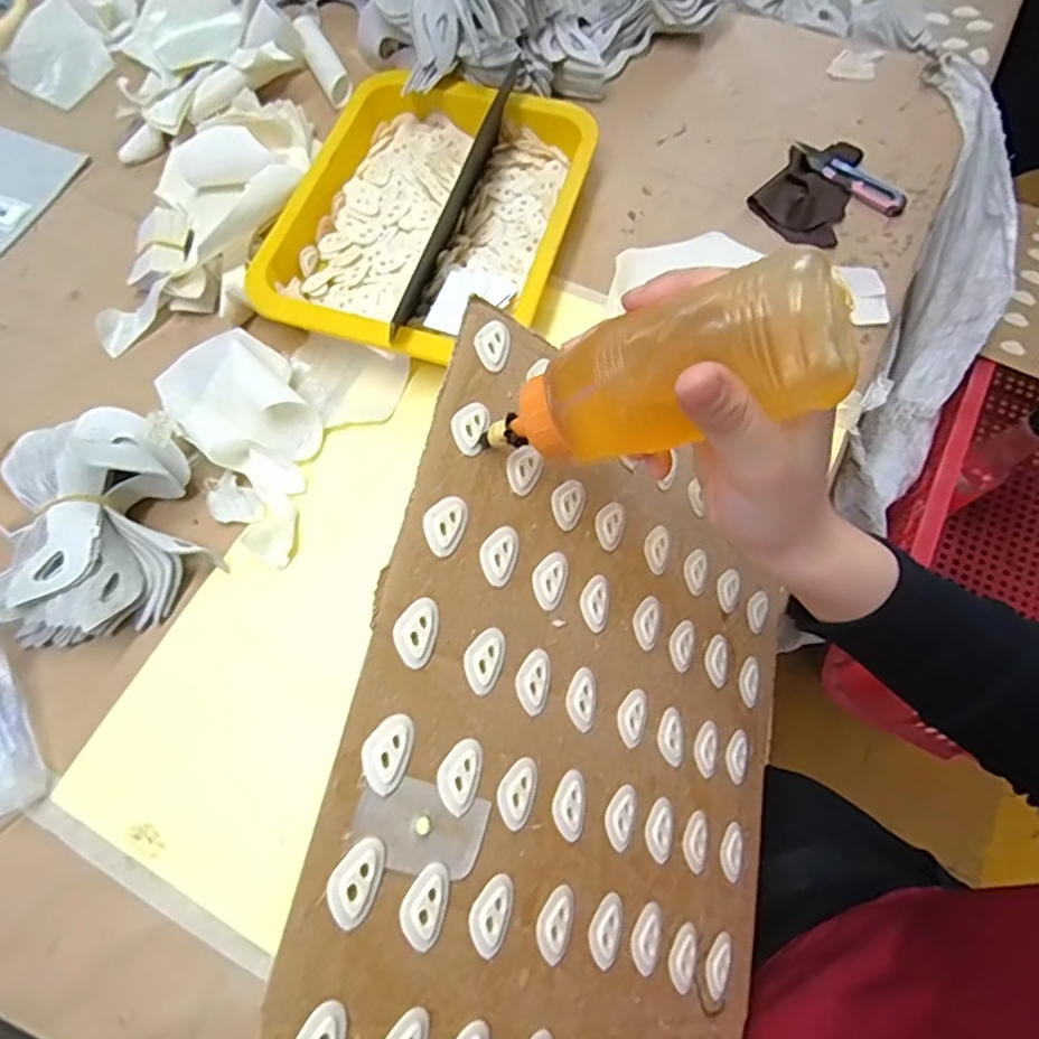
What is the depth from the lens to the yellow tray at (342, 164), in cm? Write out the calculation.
Edges: (464, 80), (376, 346)
True span parallel to the image plane ≈ 20.9 cm
Span in the image = √((464 - 376)² + (346 - 80)²) = 280 px
Focal length ≈ 650 px
Distance from the camera = focal length × true span / span in the image = 650 × 20.9 / 280 = 48.5 cm
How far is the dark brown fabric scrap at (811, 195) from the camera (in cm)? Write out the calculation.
Edges: (842, 141), (811, 245)
True span parallel to the image plane ≈ 8.6 cm
Span in the image = √((842 - 811)² + (245 - 141)²) = 109 px
Distance from the camera = focal length × true span / span in the image = 650 × 8.6 / 109 = 51.3 cm
